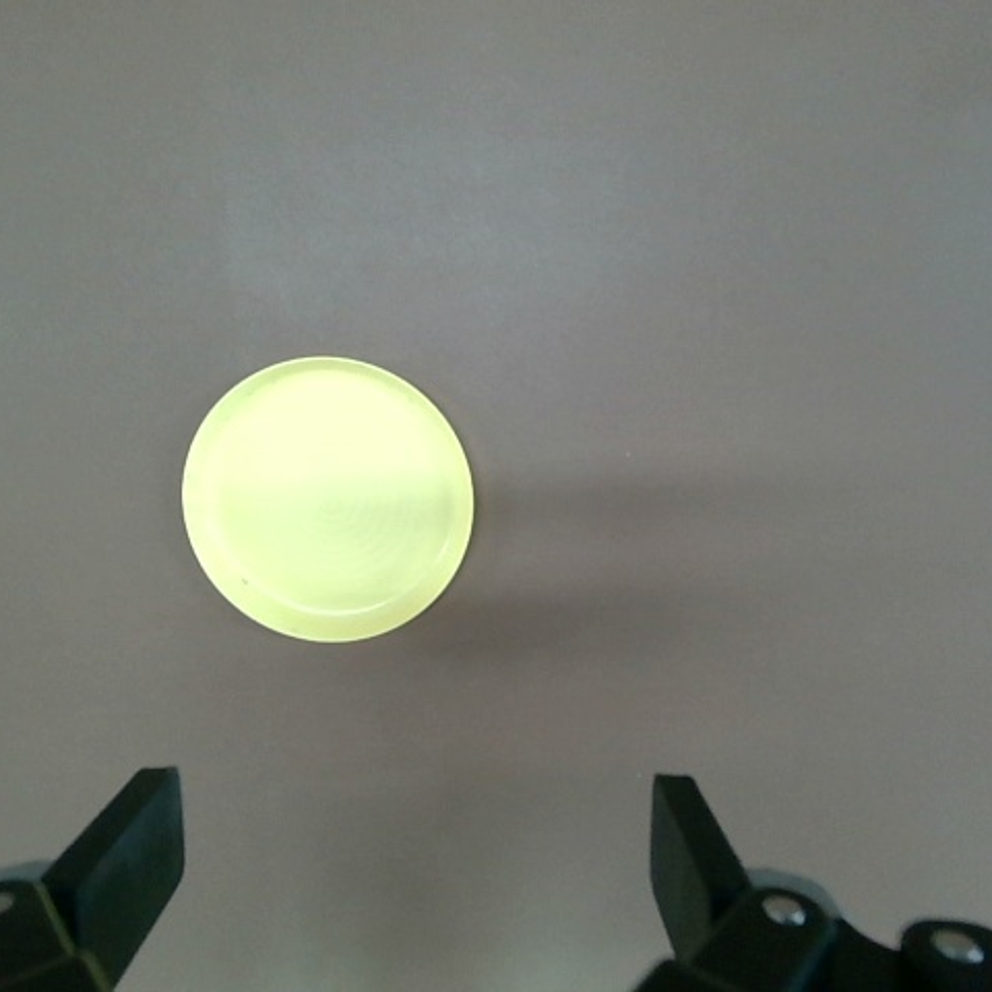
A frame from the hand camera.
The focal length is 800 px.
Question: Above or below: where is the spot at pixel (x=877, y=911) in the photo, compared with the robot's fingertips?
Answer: The spot at pixel (x=877, y=911) appears below the robot's fingertips in the photo.

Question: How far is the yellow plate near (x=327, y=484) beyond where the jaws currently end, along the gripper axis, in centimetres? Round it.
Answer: 37 cm along the approach axis.

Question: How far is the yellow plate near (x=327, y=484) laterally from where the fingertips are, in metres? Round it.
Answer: I'd say 0.08 m to the left.

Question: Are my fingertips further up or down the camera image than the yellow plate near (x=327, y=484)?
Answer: In the camera image, the fingertips appear further down.

